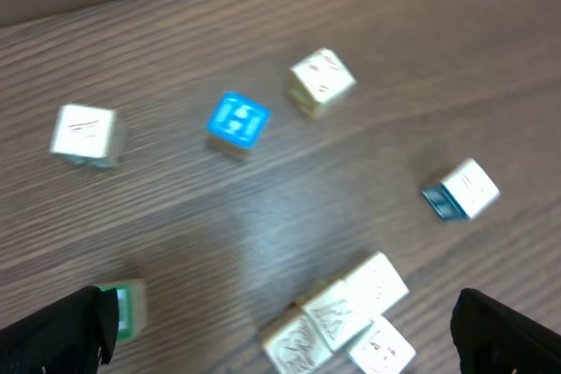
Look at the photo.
> In this picture, the white-and-blue cube seen at (240, 117) is left of the gripper or right?
left
> Up or down in my own frame, to aim at the white-and-blue cube seen at (240, 117)?
up
> depth from camera for the white-and-blue cube seen at (240, 117)
[millimeters] Roughly is fine. Write numbers in words.
two hundred ten millimetres
